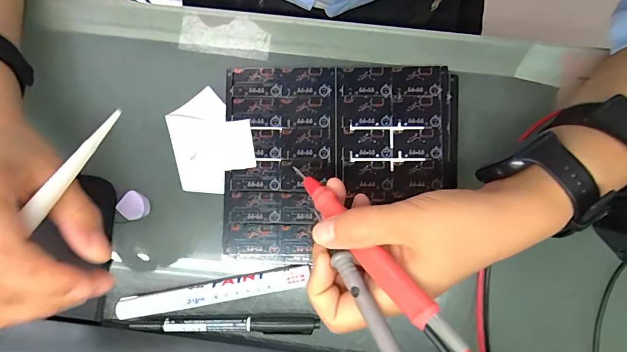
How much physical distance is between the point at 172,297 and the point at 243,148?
0.401 feet

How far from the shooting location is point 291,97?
0.960 ft

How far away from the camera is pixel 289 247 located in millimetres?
285

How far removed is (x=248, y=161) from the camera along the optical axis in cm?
28.8

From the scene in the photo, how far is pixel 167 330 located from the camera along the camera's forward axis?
282mm

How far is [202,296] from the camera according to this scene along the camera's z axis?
0.279 metres

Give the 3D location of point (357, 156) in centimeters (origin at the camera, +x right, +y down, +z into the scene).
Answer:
(3.4, -1.5, 28.9)

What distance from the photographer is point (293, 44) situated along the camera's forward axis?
1.031 ft

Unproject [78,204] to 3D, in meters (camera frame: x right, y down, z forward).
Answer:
(-0.126, 0.015, 0.205)

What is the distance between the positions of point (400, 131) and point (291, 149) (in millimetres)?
84

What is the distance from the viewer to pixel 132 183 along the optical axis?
0.989ft

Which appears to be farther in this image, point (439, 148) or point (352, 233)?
point (439, 148)

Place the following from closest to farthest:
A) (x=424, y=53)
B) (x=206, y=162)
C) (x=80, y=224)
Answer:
(x=80, y=224) → (x=206, y=162) → (x=424, y=53)

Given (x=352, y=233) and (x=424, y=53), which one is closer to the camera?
(x=352, y=233)

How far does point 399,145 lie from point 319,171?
6.4 cm

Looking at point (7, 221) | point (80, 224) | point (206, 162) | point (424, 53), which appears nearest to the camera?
point (7, 221)

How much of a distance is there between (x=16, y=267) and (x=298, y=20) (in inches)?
10.02

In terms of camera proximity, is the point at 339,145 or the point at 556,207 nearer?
the point at 556,207

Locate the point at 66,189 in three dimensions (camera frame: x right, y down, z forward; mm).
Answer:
(-134, 7, 207)

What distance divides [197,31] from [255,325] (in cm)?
23.6

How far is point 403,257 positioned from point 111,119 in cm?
19.4

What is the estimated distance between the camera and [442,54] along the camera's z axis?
320 mm

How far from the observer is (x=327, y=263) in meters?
0.218
